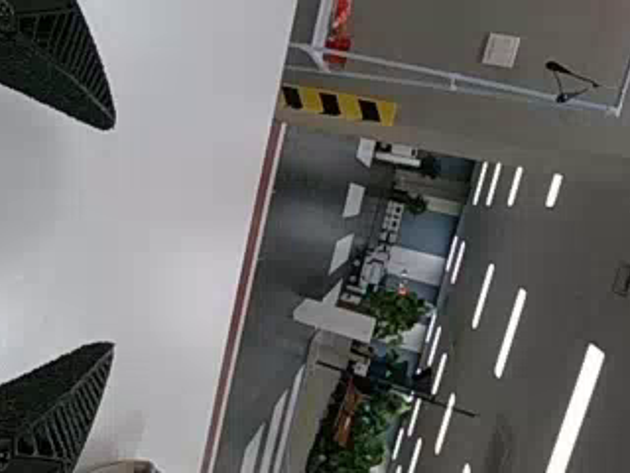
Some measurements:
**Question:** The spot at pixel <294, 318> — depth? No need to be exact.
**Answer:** 482 centimetres

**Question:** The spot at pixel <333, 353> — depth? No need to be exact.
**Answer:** 743 centimetres

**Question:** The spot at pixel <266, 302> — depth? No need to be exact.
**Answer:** 376 centimetres

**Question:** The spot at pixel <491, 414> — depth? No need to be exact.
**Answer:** 583 centimetres

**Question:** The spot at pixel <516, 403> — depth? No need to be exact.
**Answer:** 507 centimetres

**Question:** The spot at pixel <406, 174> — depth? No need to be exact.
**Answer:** 1355 centimetres

